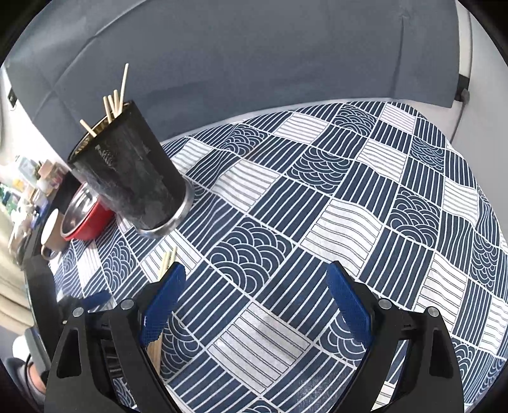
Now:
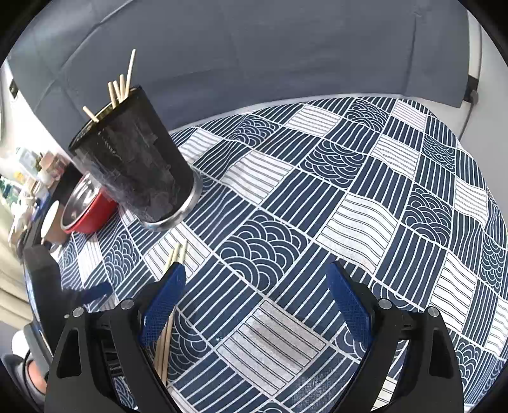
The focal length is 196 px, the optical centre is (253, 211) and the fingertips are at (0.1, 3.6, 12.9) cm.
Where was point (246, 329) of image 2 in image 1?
[235, 329]
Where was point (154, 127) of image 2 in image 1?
[146, 140]
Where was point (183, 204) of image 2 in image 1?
[177, 212]
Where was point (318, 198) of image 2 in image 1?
[304, 204]
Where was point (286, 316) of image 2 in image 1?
[272, 317]
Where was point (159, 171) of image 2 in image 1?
[152, 181]
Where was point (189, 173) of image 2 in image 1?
[181, 183]
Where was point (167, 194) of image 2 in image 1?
[161, 203]
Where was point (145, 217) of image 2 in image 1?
[141, 225]
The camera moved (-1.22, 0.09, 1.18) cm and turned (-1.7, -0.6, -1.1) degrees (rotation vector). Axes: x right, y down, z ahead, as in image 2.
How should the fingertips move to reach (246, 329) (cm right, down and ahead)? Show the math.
Same point in image 1: (235, 329)
Lens distortion: too large to triangulate
Estimated depth: about 15.8 cm
Right of the camera: about -0.6 cm
Down from the camera: about 11.0 cm
From the fingertips = (right, down, depth) - fingertips = (-0.6, 11.0, 15.8) - (0.1, 3.6, 12.9) = (-0.7, 7.4, 2.9) cm
Between the fingers? no
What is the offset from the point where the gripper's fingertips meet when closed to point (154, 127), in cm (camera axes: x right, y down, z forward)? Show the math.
Same point in image 1: (146, 140)
Lens distortion: too large to triangulate
Estimated depth: about 17.2 cm
Right of the camera: about -10.4 cm
Down from the camera: about -8.8 cm
From the fingertips = (right, down, depth) - fingertips = (-10.4, -8.8, 17.2) - (0.1, 3.6, 12.9) = (-10.5, -12.4, 4.3) cm
Between the fingers? no
